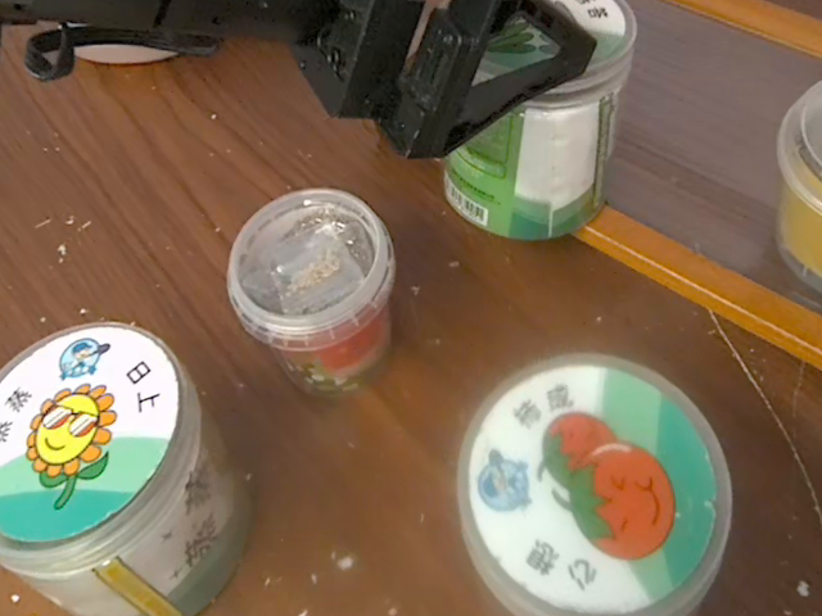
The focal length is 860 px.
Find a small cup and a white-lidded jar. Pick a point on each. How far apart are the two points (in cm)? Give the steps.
Small cup: pixel (312, 252), depth ~ 38.5 cm
White-lidded jar: pixel (98, 493), depth ~ 29.2 cm
Difference in the image plane ~ 9.6 cm
Depth difference = 38.5 - 29.2 = 9.3 cm
Distance = sqrt(difference in the image plane**2 + depth difference**2) = sqrt(9.6**2 + 9.3**2) = 13.4 cm
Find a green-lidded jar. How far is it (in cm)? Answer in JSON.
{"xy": [527, 177], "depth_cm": 39.0}
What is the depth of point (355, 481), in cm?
37.8
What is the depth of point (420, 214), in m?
0.468
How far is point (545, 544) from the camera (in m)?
0.264
